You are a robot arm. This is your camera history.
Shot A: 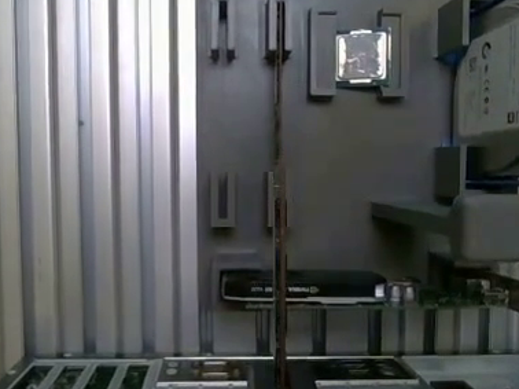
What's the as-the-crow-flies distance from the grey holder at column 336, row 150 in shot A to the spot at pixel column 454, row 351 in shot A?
Approx. 16.7 cm.
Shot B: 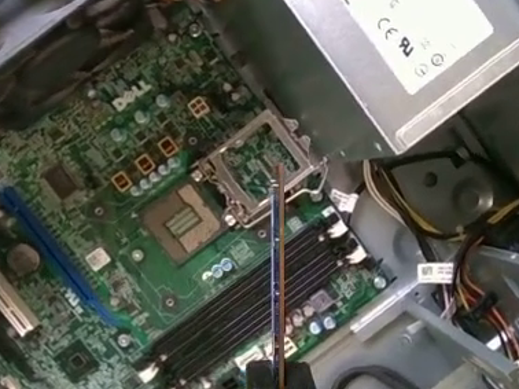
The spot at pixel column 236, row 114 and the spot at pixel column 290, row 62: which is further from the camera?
The spot at pixel column 236, row 114.
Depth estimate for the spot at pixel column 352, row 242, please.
Approx. 34.1 cm.
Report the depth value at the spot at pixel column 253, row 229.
Approx. 35.3 cm.
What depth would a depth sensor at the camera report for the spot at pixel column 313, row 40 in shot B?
Approx. 21.2 cm.
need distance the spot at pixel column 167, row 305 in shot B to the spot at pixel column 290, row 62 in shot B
Approx. 17.7 cm.
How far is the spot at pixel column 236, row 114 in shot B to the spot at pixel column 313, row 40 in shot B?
Approx. 14.2 cm.
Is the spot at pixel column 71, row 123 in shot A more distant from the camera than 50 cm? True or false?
False.
